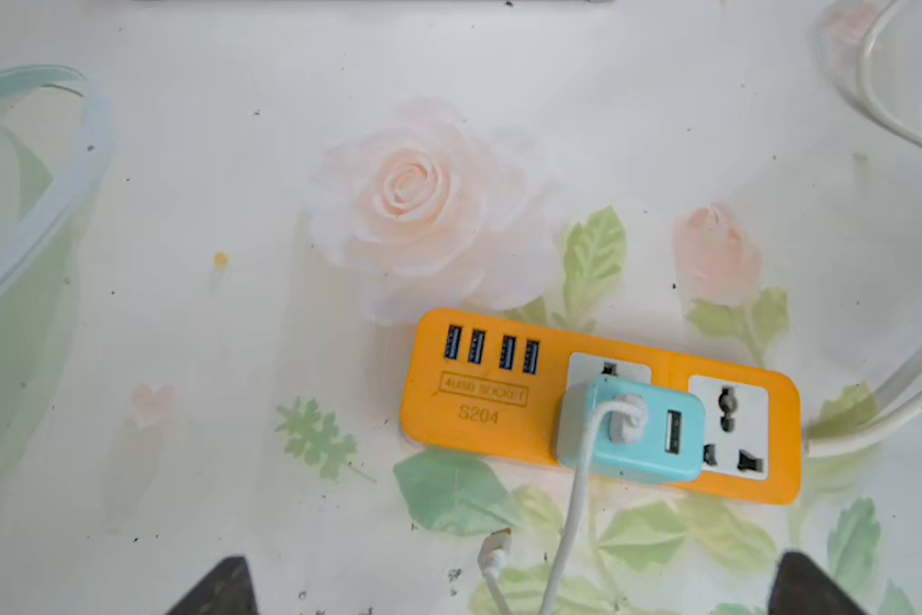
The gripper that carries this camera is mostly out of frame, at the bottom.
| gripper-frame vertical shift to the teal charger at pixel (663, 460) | down 57 mm |
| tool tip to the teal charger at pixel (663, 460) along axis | 83 mm |
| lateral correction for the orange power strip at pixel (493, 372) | left 11 mm |
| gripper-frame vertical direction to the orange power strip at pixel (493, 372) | down |
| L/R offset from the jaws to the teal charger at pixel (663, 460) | right 45 mm |
